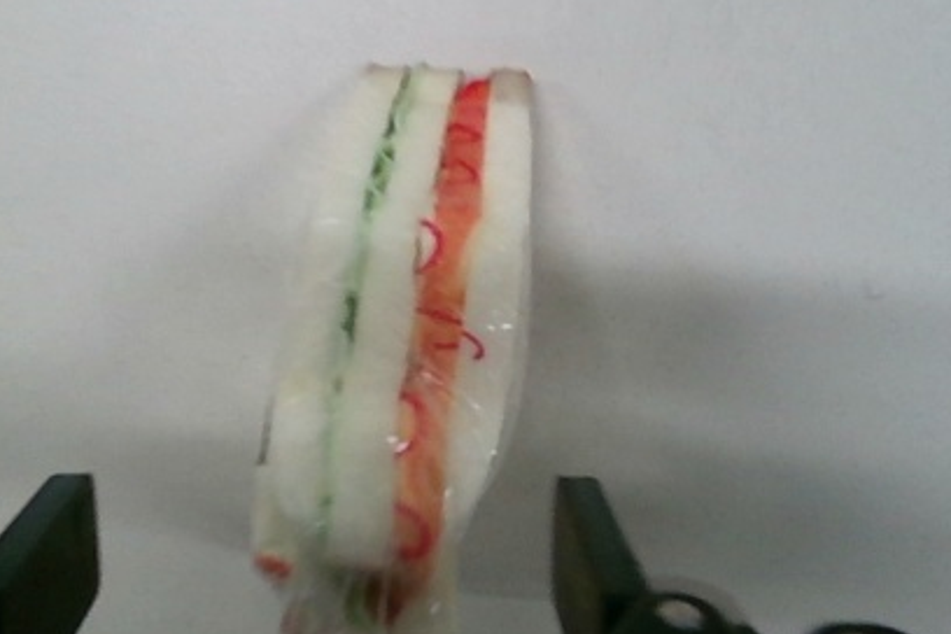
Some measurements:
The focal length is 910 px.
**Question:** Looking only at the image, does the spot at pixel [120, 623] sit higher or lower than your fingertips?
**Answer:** Lower.

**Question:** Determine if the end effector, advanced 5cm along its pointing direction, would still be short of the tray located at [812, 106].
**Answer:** Yep.

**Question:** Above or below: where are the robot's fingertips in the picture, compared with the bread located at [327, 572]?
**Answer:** Above.

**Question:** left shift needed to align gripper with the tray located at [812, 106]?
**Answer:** Nope.

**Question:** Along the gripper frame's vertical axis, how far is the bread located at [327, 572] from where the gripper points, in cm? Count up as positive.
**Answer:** -2.4

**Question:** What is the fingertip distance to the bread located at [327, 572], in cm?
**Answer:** 2.8

